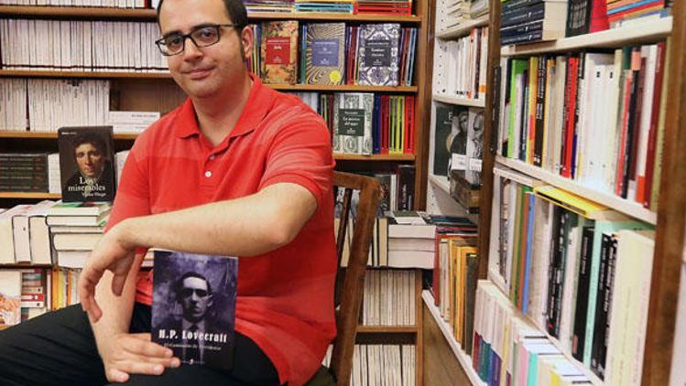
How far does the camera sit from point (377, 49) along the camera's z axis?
2.74 metres

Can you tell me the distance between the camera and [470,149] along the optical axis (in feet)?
7.43

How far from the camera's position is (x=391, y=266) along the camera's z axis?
100 inches

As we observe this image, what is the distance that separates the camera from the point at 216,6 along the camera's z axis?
57.9 inches

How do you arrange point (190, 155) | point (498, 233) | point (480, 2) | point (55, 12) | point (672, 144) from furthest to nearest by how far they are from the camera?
point (55, 12)
point (480, 2)
point (498, 233)
point (190, 155)
point (672, 144)

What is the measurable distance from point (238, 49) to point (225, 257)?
58 cm

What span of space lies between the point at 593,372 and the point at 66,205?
1974 millimetres

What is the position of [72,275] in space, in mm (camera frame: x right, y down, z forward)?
(-1084, 333, 2614)

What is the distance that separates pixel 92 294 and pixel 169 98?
1792 millimetres

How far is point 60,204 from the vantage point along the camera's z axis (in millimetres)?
2502

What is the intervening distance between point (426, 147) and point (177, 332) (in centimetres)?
175

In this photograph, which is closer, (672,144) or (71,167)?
(672,144)

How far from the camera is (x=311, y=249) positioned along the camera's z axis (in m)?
1.49

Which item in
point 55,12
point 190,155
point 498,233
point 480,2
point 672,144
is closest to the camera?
point 672,144

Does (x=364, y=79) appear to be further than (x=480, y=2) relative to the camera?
Yes

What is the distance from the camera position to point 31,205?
269cm

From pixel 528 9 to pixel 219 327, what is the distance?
39.7 inches

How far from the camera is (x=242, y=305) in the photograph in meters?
1.40

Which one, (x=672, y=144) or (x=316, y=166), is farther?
(x=316, y=166)

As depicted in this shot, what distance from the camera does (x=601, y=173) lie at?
1.28m

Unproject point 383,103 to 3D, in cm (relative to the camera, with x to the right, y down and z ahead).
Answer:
(17, -38, 279)

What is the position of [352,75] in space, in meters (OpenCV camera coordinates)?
(0.04, -0.49, 2.77)

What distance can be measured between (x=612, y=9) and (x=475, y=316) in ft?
3.19
